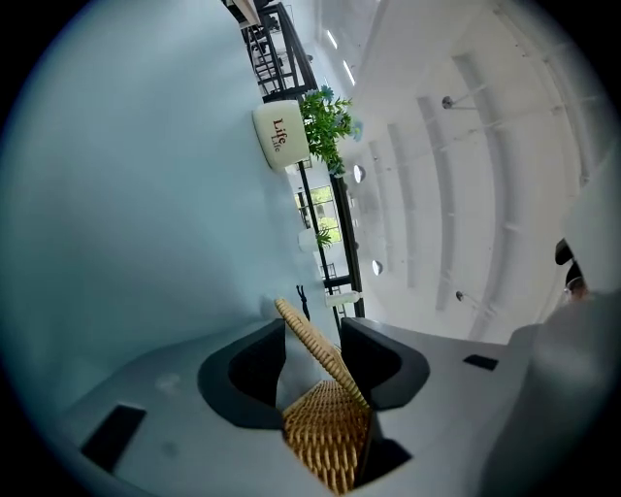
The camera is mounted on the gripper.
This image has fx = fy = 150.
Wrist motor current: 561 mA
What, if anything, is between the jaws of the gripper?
A tan woven wicker object is between the gripper's jaws.
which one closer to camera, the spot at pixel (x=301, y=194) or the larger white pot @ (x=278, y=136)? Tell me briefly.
Pretty sure it's the larger white pot @ (x=278, y=136).
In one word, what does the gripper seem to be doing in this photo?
Grasping
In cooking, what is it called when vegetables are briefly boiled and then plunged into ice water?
Blanching
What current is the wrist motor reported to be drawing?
The wrist motor is drawing 561 mA.
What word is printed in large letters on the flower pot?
The word "Life" is printed on it.
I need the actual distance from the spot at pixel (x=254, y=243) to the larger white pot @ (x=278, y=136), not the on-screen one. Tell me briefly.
Looks like 18 cm.
